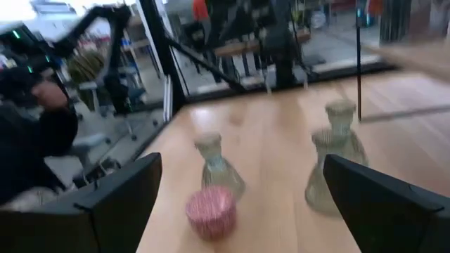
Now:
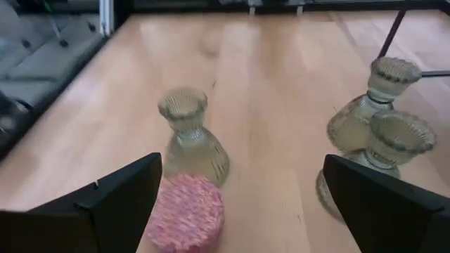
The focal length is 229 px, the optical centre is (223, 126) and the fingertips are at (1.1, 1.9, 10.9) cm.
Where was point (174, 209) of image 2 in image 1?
[203, 201]
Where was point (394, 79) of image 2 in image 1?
[338, 113]
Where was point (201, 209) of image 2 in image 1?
[219, 201]
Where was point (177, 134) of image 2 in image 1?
[206, 162]
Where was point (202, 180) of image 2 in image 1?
[221, 187]
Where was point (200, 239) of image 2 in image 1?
[217, 215]
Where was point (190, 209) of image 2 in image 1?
[213, 201]
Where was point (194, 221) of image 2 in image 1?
[215, 206]
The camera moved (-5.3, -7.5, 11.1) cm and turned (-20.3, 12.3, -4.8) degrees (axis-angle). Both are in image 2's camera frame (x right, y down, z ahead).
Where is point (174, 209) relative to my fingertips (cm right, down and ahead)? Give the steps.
Same point in image 1: (203, 201)
Lens distortion: small
Without the rotation = (203, 201) rotated by (20.3, -12.3, 4.8) degrees = (151, 115)
Parallax in y = 115 - 209 = -94 px
Pixels from centre = 115 - 126 = -11 px
Depth = (focal length * move down - pixels from centre * move ahead) / parallax = (229 * (-7.5) - (-11) * 11.1) / (-94) = (-1717.5 - (-122.1)) / (-94) = -1595.4 / (-94) = 17.0 cm
Right of the camera = (x - centre x) * depth / focal length = (174 - 223) * 17.0 / 229 = -3.6 cm
Down from the camera = (y - centre y) * depth / focal length = (209 - 126) * 17.0 / 229 = 6.2 cm
From the fingertips = (right, down, depth) - fingertips = (-3.6, 6.2, 17.0) - (1.1, 1.9, 10.9) = (-4.7, 4.3, 6.1) cm
Between the fingers? no
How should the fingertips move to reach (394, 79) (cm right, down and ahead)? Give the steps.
Same point in image 1: (338, 113)
Lens distortion: small
Without the rotation = (338, 113) rotated by (20.3, -12.3, 4.8) degrees = (292, 39)
Parallax in x = 292 - 394 = -102 px
Pixels from centre = 292 - 223 = 69 px
Depth = (focal length * move right - pixels from centre * move ahead) / parallax = (229 * (-5.3) - 69 * 11.1) / (-102) = (-1213.7 - 765.9) / (-102) = -1979.6 / (-102) = 19.4 cm
Right of the camera ~ 14.7 cm
Down from the camera ~ -4.0 cm
From the fingertips = (right, down, depth) - fingertips = (14.7, -4.0, 19.4) - (1.1, 1.9, 10.9) = (13.6, -5.9, 8.5) cm
Between the fingers? no
